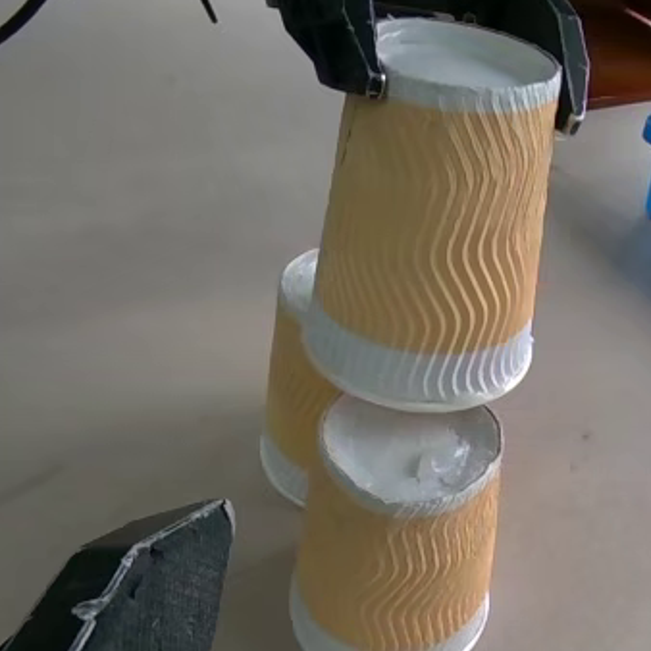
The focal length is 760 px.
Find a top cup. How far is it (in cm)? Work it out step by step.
Location: (418, 320)
Edge pixels: (406, 409), (473, 28)
Apparent span = √((473 − 406)² + (409 − 28)²) = 387 px
Actual span ≈ 10.3 cm
Distance from the camera = focal length × actual span / apparent span = 760 × 10.3 / 387 = 20.2 cm
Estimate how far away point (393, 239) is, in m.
0.187
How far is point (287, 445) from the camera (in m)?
0.292
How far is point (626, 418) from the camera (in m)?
0.361
